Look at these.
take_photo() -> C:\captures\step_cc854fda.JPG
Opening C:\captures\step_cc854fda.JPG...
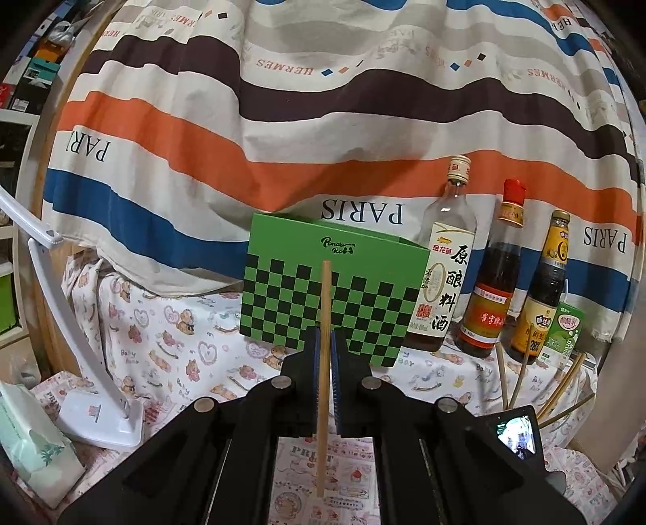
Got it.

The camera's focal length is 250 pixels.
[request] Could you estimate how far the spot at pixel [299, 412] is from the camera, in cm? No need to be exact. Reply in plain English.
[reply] The z-distance from the camera to the spot at pixel [299, 412] is 7 cm.
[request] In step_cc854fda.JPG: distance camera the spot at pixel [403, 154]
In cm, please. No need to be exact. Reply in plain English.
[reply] Measured from the camera, the spot at pixel [403, 154] is 31 cm away.
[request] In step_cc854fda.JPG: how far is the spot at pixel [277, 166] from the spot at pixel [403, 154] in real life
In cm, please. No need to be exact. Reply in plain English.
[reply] In the real scene, the spot at pixel [403, 154] and the spot at pixel [277, 166] are separated by 18 cm, point to point.
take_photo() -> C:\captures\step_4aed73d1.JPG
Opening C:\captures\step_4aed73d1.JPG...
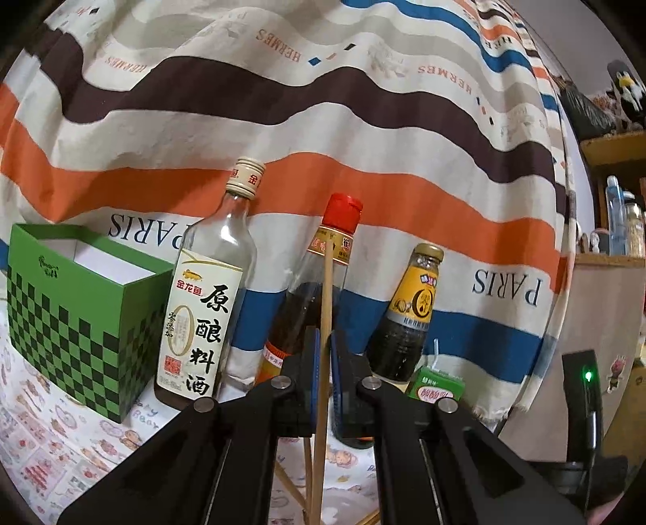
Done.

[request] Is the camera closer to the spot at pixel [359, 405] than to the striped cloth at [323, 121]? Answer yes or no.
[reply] yes
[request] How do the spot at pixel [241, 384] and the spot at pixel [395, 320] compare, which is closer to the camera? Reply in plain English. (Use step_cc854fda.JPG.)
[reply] Measured from the camera, the closer of the spot at pixel [241, 384] and the spot at pixel [395, 320] is the spot at pixel [395, 320].
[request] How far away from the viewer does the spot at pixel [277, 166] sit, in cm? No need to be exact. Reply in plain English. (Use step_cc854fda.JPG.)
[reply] The estimated depth of the spot at pixel [277, 166] from the camera is 29 cm.
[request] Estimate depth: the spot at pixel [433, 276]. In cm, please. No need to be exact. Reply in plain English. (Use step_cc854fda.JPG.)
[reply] Judging by eye, the spot at pixel [433, 276] is 28 cm from the camera.
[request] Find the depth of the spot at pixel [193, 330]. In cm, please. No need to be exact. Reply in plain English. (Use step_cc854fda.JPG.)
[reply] The spot at pixel [193, 330] lies at roughly 29 cm from the camera.
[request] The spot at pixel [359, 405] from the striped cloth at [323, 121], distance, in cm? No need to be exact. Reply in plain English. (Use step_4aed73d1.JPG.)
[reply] Going straight from the spot at pixel [359, 405] to the striped cloth at [323, 121] covers 25 cm.
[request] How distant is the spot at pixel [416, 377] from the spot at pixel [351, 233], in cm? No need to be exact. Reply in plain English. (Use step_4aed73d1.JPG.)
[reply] The distance from the spot at pixel [351, 233] to the spot at pixel [416, 377] is 20 cm.
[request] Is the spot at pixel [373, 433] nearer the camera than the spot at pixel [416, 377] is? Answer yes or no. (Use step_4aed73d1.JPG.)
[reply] yes
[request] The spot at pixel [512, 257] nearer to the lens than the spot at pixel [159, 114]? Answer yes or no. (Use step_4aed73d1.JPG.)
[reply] no
